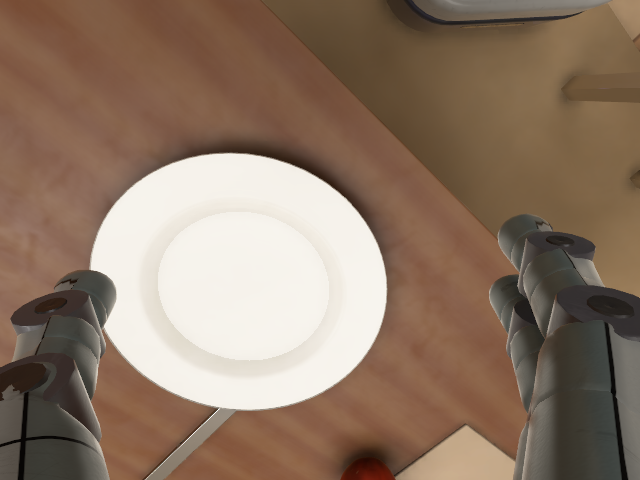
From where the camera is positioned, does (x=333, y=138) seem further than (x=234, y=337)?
No

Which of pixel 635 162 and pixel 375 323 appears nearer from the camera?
pixel 375 323

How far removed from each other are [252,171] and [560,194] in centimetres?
110.7

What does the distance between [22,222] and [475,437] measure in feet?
1.67

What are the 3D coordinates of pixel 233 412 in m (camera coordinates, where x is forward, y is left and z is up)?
(0.392, 0.093, -0.186)

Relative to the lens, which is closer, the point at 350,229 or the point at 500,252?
the point at 350,229

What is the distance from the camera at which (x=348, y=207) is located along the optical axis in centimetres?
29.5

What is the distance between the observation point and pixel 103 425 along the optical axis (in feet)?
1.32

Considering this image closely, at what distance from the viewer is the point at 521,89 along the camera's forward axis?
96.5 centimetres

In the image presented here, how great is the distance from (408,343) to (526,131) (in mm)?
894

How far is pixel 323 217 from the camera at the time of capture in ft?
0.98

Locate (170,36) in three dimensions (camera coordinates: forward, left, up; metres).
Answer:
(0.263, 0.108, 0.147)

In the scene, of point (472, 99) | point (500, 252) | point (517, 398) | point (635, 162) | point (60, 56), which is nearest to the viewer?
point (60, 56)

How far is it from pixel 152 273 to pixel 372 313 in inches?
7.93

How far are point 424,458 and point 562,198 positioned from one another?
96.4 centimetres

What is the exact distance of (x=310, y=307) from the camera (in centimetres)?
34.6

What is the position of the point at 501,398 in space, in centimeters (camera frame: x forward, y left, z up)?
(40.5, -20.2, -17.6)

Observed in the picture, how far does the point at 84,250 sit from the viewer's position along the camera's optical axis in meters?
0.32

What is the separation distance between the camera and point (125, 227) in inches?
11.68

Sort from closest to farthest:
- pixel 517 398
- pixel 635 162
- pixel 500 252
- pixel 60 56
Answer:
1. pixel 60 56
2. pixel 500 252
3. pixel 517 398
4. pixel 635 162

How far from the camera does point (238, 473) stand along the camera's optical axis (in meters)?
0.44

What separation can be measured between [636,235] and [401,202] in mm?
1233

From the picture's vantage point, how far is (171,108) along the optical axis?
0.28m
